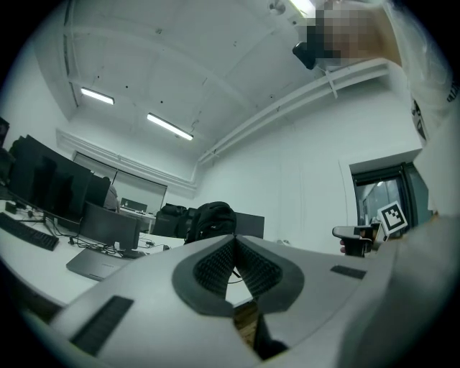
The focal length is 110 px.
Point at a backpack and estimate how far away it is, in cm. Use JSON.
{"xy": [212, 218], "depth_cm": 64.1}
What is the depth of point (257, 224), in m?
1.17
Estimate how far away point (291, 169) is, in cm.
137.5
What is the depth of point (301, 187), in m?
1.19
